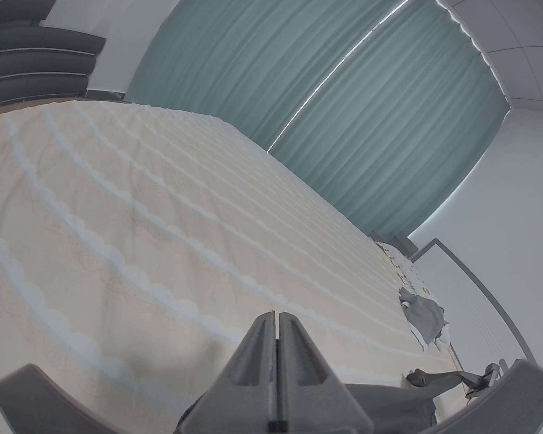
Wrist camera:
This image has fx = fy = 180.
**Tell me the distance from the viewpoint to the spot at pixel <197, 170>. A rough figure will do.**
Its depth is about 369 millimetres.

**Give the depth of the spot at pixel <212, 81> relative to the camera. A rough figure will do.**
It's 1284 millimetres away.

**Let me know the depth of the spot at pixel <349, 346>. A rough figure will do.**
246 millimetres or so.

